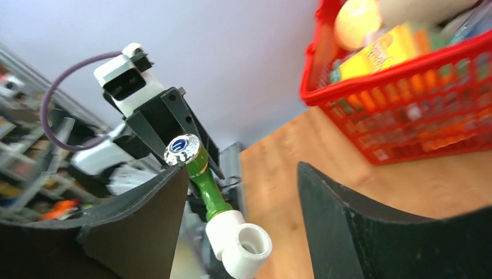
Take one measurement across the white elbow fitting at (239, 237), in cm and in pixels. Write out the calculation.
Real size ≈ 3.8 cm
Endpoints: (222, 261), (250, 223)
Size in pixels = √((250 − 222)² + (261 − 223)²) = 47 px
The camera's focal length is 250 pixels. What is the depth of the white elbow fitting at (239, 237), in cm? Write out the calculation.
Distance from the camera = focal length × real size / size in pixels = 250 × 3.8 / 47 = 20.2 cm
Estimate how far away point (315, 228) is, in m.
0.11
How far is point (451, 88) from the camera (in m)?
0.31
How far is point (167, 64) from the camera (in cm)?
71.6
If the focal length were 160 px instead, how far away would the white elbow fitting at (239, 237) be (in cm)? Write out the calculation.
Distance from the camera = focal length × real size / size in pixels = 160 × 3.8 / 47 = 12.9 cm
